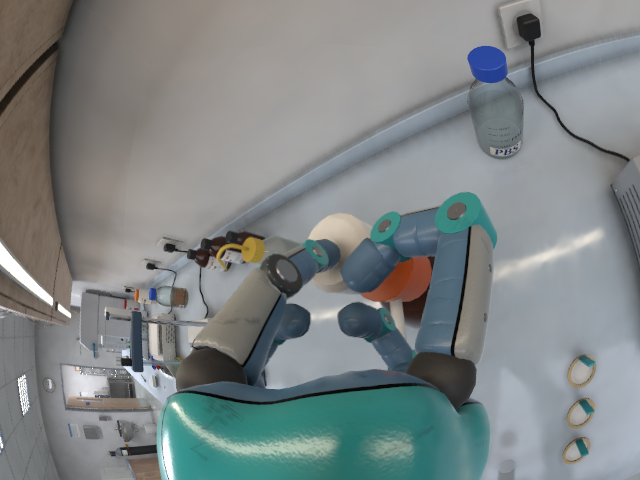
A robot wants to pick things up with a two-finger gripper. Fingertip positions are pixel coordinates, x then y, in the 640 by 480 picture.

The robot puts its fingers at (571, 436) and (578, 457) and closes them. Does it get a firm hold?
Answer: Yes

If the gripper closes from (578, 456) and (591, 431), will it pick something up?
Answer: Yes

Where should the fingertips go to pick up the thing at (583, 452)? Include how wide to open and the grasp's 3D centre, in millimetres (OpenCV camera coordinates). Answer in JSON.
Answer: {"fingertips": [[562, 479], [588, 430]], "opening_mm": 89, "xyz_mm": [365, 308, 110]}

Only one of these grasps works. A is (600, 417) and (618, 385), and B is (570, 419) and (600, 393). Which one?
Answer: B

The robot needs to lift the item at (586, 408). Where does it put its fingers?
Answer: [[583, 414], [588, 394]]

